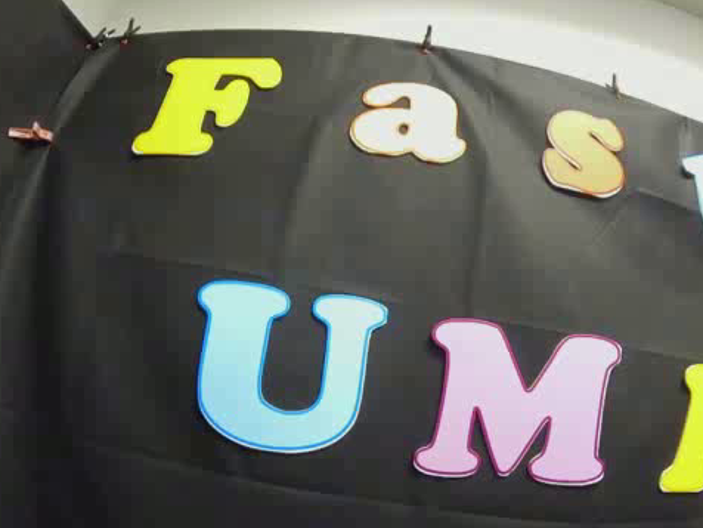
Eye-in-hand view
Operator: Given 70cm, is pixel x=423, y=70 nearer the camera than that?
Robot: Nope
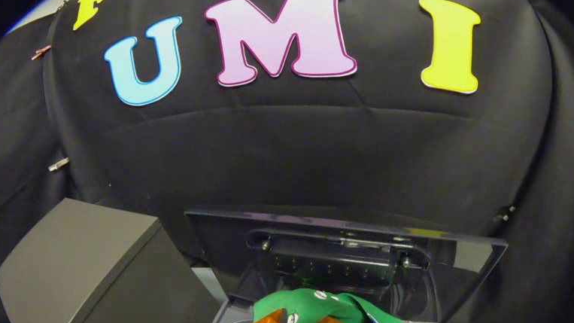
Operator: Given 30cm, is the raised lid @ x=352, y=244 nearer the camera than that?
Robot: Yep
